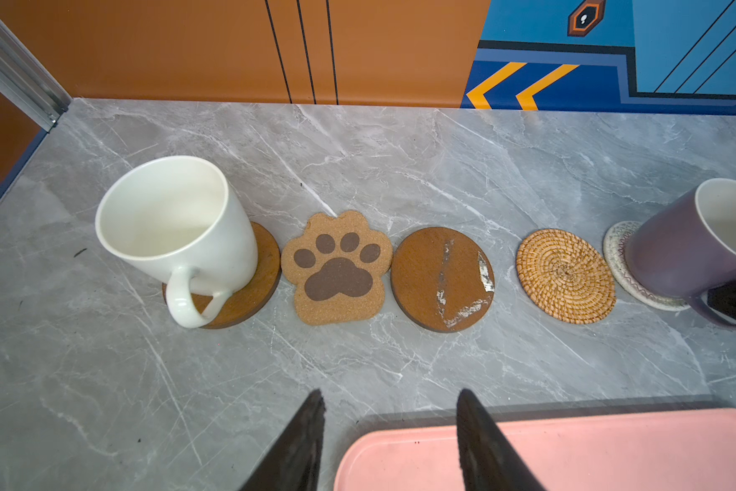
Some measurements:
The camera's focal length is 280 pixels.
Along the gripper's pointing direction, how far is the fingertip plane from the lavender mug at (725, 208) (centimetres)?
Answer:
19.6 cm
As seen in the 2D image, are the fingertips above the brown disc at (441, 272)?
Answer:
No
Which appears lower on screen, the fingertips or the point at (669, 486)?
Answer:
The point at (669, 486)
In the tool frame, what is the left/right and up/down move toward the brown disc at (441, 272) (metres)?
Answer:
0.056 m to the right; 0.068 m down
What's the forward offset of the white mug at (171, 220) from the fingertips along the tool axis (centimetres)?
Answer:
16.3 cm
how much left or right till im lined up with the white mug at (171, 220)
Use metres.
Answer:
0.183 m to the left
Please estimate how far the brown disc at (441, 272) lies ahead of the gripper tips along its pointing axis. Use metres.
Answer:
0.191 m
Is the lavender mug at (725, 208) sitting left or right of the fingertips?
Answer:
Right
